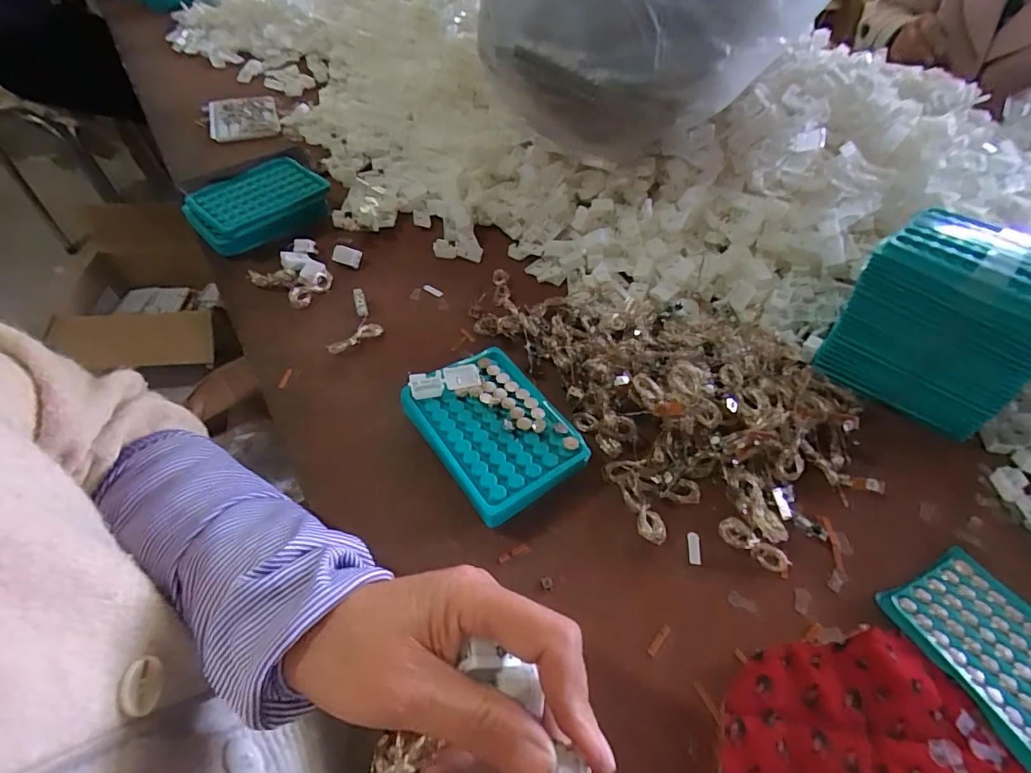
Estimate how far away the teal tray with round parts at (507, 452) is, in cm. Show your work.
Edges: (447, 366), (542, 496)
Real size ≈ 12.9 cm
Size in the image = √((542 − 447)² + (496 − 366)²) = 161 px
Focal length ≈ 490 px
Distance from the camera = focal length × real size ÷ size in the image = 490 × 12.9 ÷ 161 = 39.3 cm
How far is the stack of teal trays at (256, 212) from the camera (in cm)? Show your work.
Edges: (197, 233), (327, 180)
Real size ≈ 16.2 cm
Size in the image = √((327 − 197)² + (233 − 180)²) = 140 px
Distance from the camera = focal length × real size ÷ size in the image = 490 × 16.2 ÷ 140 = 56.7 cm
